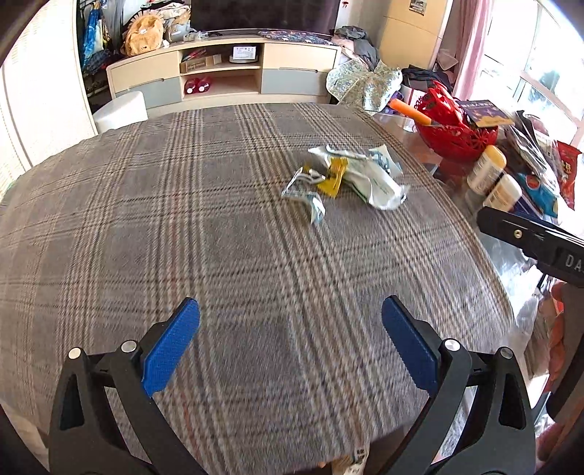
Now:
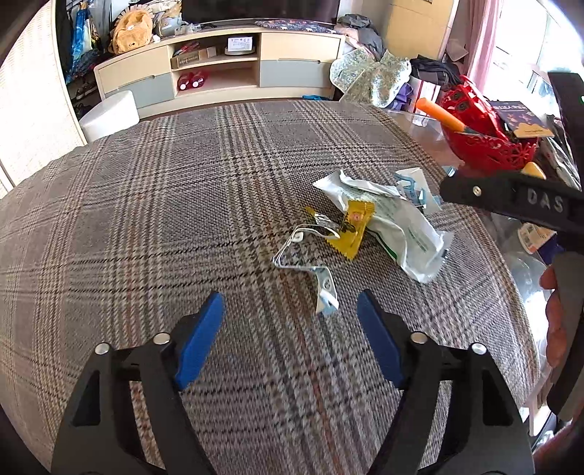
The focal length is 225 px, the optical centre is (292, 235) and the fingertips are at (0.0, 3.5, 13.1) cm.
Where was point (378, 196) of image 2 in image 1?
[352, 158]
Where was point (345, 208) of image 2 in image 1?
[329, 164]
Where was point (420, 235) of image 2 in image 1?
[382, 182]
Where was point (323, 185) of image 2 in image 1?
[314, 151]
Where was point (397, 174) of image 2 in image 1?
[369, 150]
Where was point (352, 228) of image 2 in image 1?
[333, 175]
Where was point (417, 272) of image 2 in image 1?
[380, 205]
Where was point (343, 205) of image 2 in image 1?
[328, 163]
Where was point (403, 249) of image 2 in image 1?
[369, 191]
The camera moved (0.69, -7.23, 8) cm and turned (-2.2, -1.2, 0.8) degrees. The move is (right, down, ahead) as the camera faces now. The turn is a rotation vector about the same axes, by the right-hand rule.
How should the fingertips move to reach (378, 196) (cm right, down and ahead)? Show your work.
Match in image 1: (352, 158)
Lens distortion: too large to triangulate
Depth ≈ 16.9 cm
Right of the camera ≈ 6.9 cm
Down from the camera ≈ -3.2 cm
From the fingertips = (right, down, depth) - fingertips = (6.9, -3.2, 16.9) - (0.0, 3.5, 13.1) = (6.9, -6.7, 3.8) cm
Between the fingers? no
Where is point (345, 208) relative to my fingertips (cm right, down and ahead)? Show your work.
Match in image 1: (329, 164)
Lens distortion: too large to triangulate
Depth ≈ 16.8 cm
Right of the camera = (x - centre x) * depth / focal length = (345 - 292) * 16.8 / 225 = 4.0 cm
Down from the camera = (y - centre y) * depth / focal length = (208 - 235) * 16.8 / 225 = -2.0 cm
From the fingertips = (right, down, depth) - fingertips = (4.0, -2.0, 16.8) - (0.0, 3.5, 13.1) = (4.0, -5.5, 3.7) cm
Between the fingers? no
